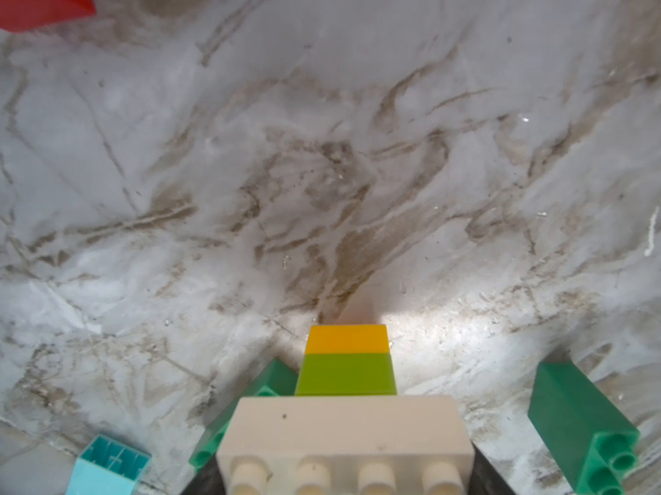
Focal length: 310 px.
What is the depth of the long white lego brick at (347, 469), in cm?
7.7
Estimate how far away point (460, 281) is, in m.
0.129
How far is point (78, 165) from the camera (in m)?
0.117
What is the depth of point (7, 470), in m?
0.186
